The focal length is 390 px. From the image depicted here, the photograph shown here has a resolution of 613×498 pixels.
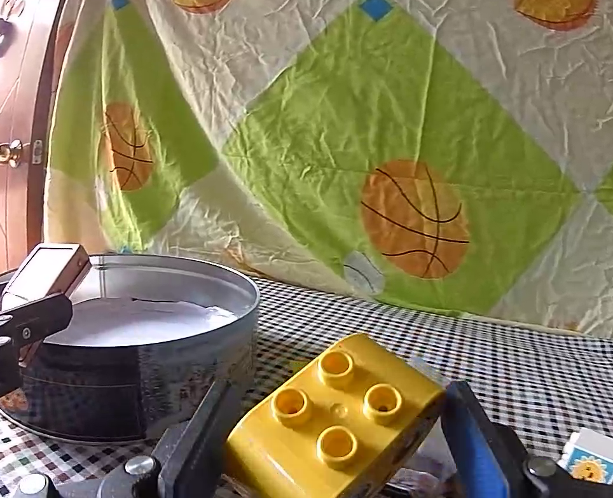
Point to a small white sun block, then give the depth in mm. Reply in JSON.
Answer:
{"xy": [592, 456], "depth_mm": 168}

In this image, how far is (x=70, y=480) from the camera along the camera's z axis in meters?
0.158

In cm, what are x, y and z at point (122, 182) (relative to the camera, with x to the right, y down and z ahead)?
(-33.2, -12.5, 64.4)

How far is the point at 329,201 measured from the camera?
54.9 centimetres

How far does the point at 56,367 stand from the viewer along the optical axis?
0.602 feet

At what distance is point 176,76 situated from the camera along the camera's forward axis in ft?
2.012

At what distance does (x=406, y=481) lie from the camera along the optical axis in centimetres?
15.8

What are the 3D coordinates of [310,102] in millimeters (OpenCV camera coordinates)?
(3, -210, 531)

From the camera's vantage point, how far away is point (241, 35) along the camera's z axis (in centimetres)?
55.0

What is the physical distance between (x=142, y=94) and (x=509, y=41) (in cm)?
60.0

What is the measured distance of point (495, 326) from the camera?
49.5 centimetres

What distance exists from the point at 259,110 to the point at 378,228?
9.84 inches

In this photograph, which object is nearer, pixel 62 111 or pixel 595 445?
pixel 595 445

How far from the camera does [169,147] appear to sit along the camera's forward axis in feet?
2.062

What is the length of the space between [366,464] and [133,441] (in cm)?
19.3

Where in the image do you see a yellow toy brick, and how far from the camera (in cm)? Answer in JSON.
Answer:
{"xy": [334, 440], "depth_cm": 7.8}

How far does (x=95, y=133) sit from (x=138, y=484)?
0.773 m

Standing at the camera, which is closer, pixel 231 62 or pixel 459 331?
pixel 459 331

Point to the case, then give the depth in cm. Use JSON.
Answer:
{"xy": [48, 271], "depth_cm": 18.1}

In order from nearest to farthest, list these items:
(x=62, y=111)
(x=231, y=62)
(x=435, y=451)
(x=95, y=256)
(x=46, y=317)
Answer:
(x=46, y=317) → (x=435, y=451) → (x=95, y=256) → (x=231, y=62) → (x=62, y=111)
